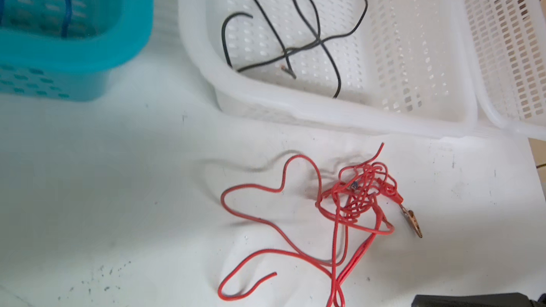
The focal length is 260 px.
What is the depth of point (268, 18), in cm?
27.5
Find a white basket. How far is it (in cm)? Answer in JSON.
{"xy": [520, 88], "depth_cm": 41.7}
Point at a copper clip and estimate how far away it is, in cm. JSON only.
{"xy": [407, 212], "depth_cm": 32.0}
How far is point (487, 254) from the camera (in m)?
0.391
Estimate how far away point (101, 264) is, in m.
0.178
